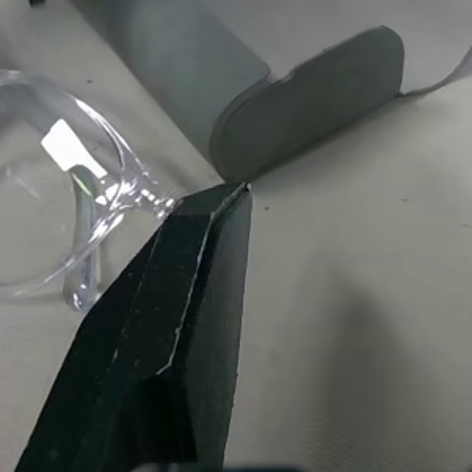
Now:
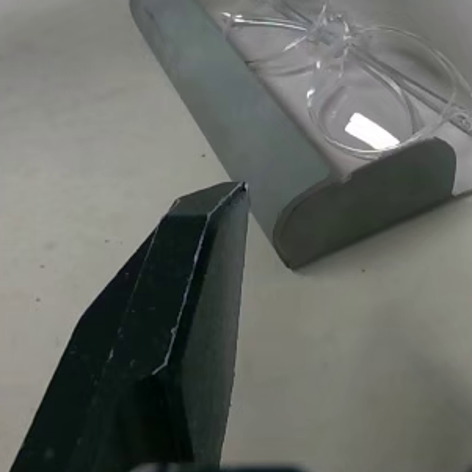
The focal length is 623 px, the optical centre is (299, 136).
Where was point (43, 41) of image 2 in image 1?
out of view
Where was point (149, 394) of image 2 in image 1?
on the gripper
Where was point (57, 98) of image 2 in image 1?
out of view
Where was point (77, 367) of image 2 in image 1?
on the gripper
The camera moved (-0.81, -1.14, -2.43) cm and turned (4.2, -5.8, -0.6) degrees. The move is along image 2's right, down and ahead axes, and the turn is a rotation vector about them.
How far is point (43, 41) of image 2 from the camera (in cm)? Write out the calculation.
Match in image 1: out of view, so can't triangulate
Depth by eye ≈ 26.8 cm
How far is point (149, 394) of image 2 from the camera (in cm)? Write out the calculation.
Match in image 1: it moves with the camera, so can't triangulate
Depth by eye ≈ 6.2 cm
